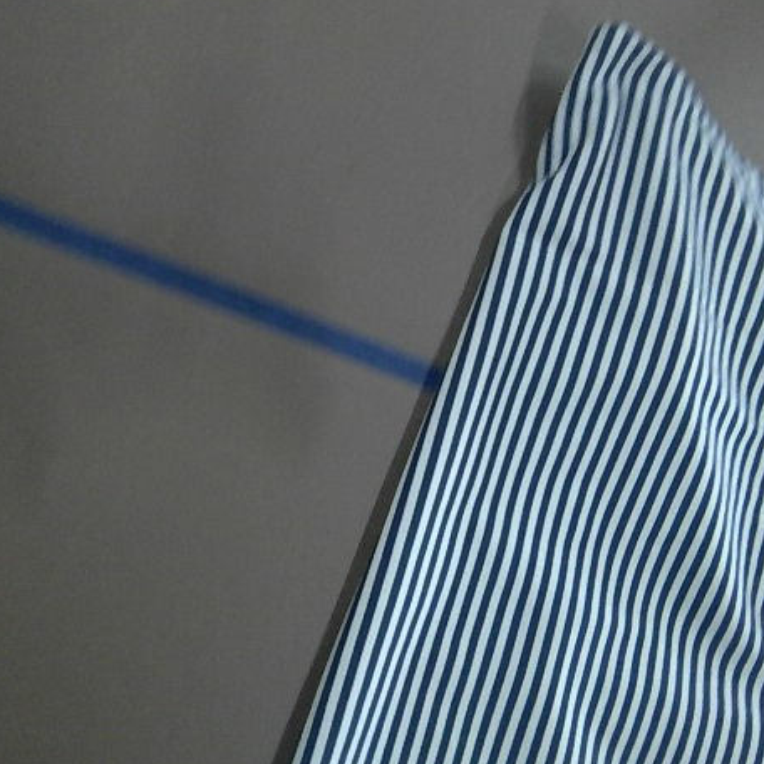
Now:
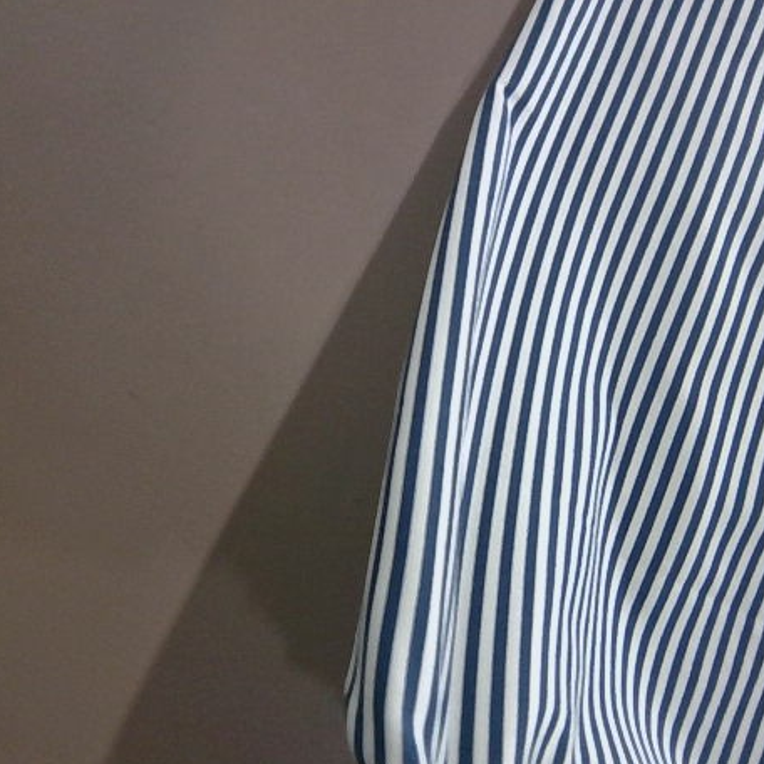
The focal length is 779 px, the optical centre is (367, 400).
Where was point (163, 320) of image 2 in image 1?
out of view
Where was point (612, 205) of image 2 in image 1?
[465, 728]
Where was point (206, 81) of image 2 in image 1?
[66, 694]
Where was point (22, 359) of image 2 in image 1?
out of view
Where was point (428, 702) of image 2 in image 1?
out of view
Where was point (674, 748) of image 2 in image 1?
out of view
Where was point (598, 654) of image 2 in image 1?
out of view
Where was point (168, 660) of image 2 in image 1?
out of view
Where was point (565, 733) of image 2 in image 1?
out of view
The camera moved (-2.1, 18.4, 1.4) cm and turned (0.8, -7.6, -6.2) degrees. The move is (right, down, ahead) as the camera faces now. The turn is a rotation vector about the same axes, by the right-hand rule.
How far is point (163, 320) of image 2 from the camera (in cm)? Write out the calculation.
In image 1: out of view, so can't triangulate
Depth by eye ≈ 23.0 cm
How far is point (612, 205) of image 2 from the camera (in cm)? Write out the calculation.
In image 1: (465, 728)
Lens distortion: small
Corrected for the turn = (465, 728) rotated by (-0.8, 7.6, 6.2) degrees = (535, 763)
Parallax in y = 763 - 205 = 558 px
Pixels from centre = 763 - 400 = 363 px
Depth = (focal length · move down - pixels from centre · move ahead) / parallax = (779 · 18.4 - 363 · 1.4) / 558 = (14333.6 - 508.2) / 558 = 13825.4 / 558 = 24.8 cm
